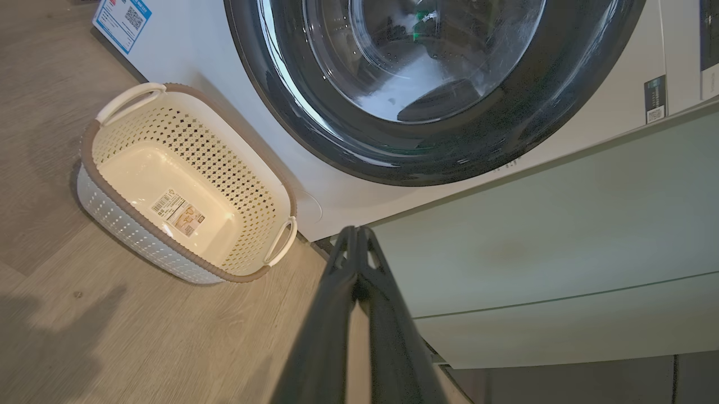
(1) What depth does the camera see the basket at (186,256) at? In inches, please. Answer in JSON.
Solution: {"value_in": 13.7}
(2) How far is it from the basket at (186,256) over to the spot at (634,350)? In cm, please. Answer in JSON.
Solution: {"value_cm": 111.6}
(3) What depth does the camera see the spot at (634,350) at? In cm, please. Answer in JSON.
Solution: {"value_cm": 71.6}
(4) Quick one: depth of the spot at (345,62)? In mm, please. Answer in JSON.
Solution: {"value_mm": 405}
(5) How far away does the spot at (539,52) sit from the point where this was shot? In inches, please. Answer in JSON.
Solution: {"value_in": 13.0}
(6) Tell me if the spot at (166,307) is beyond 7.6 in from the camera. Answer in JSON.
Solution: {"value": true}
